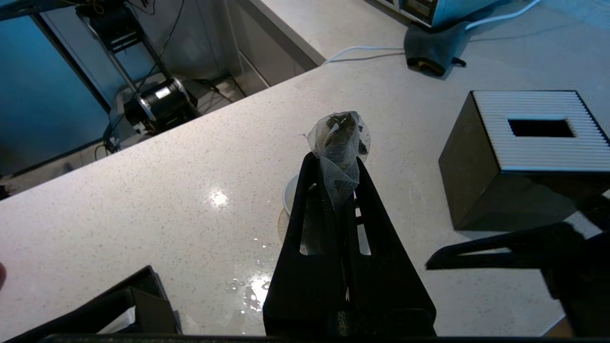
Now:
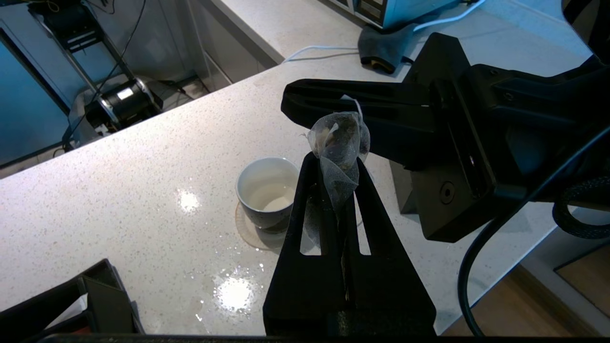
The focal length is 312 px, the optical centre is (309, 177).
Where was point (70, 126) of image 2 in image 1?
[111, 124]
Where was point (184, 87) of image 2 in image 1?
[217, 86]
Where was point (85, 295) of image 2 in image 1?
[132, 308]
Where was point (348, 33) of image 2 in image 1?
[392, 32]
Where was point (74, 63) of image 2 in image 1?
[116, 63]
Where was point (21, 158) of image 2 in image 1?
[66, 154]
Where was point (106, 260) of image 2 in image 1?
[149, 267]
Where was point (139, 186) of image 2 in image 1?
[180, 191]
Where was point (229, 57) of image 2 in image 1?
[265, 57]
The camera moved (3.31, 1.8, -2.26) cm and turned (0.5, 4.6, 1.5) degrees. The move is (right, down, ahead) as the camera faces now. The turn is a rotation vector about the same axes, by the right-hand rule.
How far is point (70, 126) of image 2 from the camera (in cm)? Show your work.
Match in image 1: (111, 124)
Lens distortion: small
Without the rotation = (111, 124) rotated by (-0.5, -4.6, -1.5) degrees = (73, 130)
Disparity in y = 130 − 126 = 4 px, too small to triangulate
Depth by eye ≈ 141.1 cm
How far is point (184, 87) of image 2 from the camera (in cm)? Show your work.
Match in image 1: (217, 86)
Lens distortion: small
Without the rotation = (217, 86) rotated by (-0.5, -4.6, -1.5) degrees = (187, 89)
Disparity in x = 187 − 184 = 3 px, too small to triangulate
Depth by eye ≈ 185.5 cm
